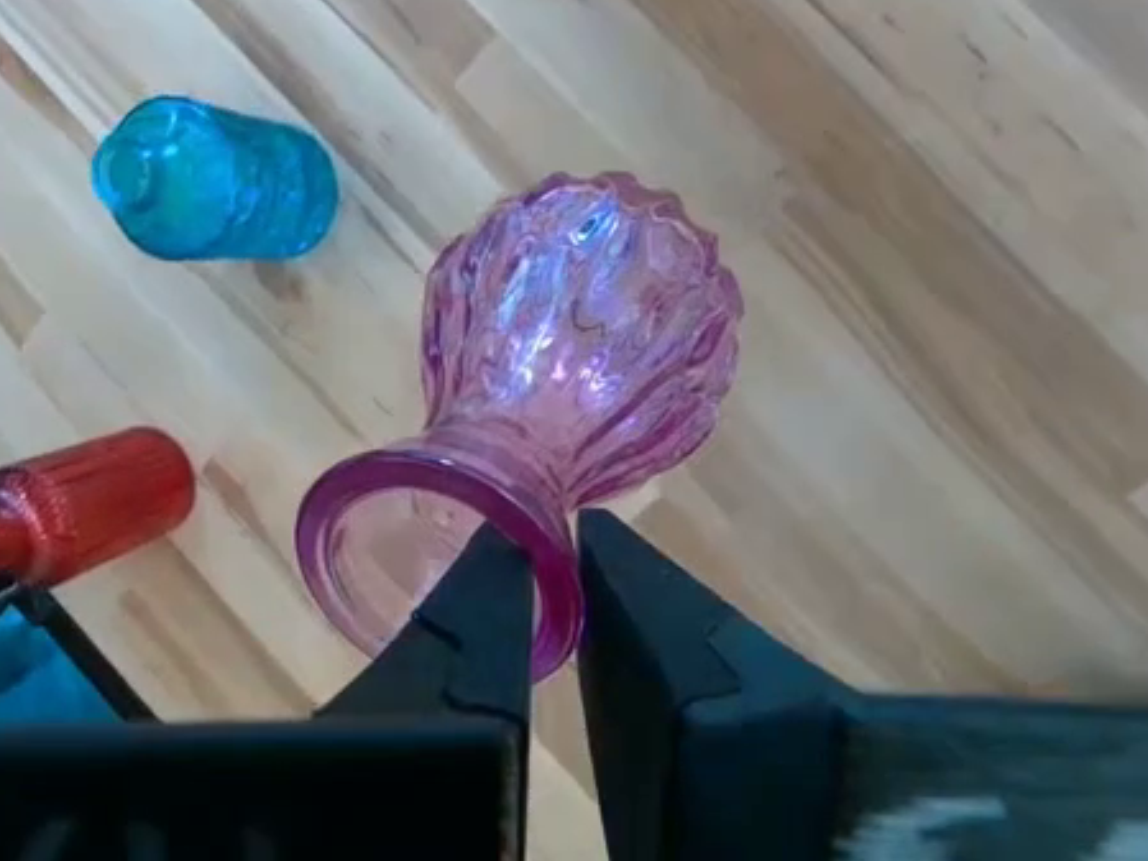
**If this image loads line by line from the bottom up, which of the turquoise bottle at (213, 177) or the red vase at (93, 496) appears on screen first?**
the red vase

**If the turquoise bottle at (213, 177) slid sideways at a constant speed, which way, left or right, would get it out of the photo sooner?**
left

